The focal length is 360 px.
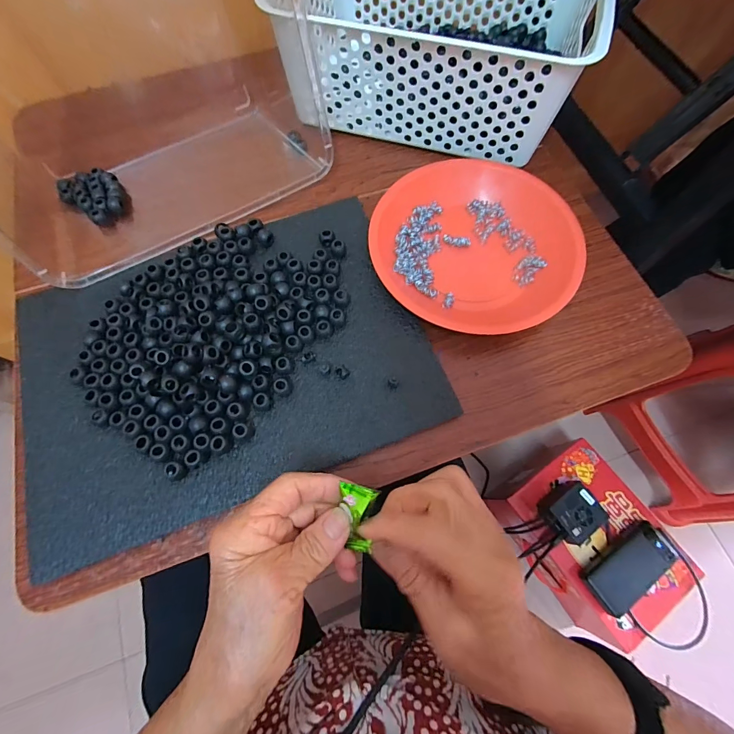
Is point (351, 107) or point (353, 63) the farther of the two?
point (351, 107)

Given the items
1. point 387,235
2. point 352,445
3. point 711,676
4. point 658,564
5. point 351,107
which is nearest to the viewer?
point 352,445

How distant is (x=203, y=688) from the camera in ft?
0.567

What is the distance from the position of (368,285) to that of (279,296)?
84 millimetres

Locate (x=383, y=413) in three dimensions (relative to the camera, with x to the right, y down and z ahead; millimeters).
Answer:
(14, 38, 295)

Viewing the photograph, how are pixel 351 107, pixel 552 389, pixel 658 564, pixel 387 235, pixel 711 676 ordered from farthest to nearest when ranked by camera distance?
pixel 711 676, pixel 658 564, pixel 351 107, pixel 387 235, pixel 552 389

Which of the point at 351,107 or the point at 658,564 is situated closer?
the point at 351,107

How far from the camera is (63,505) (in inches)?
10.67

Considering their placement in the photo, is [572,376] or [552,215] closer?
[572,376]

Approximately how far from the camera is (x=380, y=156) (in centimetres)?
41.2

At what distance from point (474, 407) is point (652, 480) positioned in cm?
73.6

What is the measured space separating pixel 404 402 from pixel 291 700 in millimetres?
242

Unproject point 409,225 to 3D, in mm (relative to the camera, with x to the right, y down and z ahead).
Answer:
(43, -144, 363)

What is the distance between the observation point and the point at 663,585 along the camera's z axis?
23.17 inches

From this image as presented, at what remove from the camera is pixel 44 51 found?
0.426m

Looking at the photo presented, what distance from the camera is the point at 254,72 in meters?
0.407

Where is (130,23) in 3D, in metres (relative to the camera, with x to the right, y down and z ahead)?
(-0.283, -0.411, 0.426)

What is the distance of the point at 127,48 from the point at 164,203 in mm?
236

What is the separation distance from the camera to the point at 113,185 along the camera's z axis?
0.377 metres

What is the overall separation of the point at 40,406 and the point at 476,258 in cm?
41.2

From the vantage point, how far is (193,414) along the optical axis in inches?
11.12

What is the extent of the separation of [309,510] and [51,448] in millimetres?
228

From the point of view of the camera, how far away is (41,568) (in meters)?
0.256
